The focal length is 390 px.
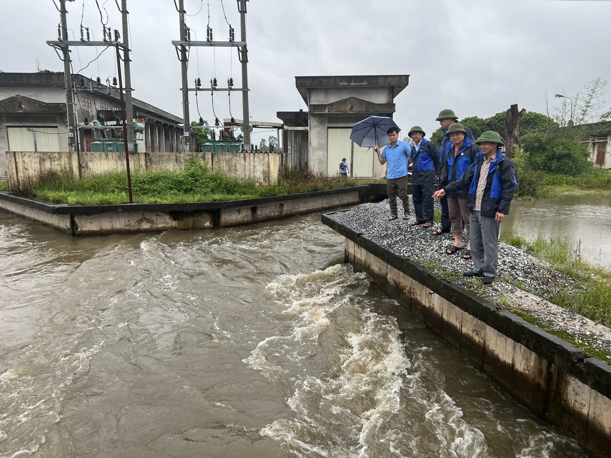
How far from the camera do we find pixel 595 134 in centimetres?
2536

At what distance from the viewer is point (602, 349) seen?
2941 millimetres

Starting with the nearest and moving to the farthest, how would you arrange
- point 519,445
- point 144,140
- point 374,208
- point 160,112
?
1. point 519,445
2. point 374,208
3. point 144,140
4. point 160,112

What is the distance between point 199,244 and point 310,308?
5033mm

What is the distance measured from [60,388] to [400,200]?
20.4 feet

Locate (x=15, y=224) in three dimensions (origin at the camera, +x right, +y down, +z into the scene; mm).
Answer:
(-9130, -132, 12219)

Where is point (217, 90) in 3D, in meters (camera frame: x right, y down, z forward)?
(-3.59, -5.65, 15.82)

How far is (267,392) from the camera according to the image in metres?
3.88

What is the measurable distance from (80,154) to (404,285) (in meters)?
12.1

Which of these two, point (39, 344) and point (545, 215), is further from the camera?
point (545, 215)

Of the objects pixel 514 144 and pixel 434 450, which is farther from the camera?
pixel 514 144

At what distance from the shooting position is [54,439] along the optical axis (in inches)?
126

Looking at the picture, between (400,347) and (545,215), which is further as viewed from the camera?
(545,215)

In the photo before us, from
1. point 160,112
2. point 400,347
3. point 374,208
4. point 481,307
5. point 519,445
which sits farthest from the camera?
point 160,112

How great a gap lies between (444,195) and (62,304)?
593 cm

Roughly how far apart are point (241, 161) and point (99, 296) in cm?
817

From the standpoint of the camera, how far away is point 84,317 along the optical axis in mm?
5547

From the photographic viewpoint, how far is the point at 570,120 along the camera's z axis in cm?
2112

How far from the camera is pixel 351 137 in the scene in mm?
8312

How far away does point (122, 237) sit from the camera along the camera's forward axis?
10578mm

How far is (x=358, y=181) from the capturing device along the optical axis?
1816cm

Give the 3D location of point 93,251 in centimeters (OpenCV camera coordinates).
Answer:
(-500, 54, 915)

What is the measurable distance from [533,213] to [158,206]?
11503mm
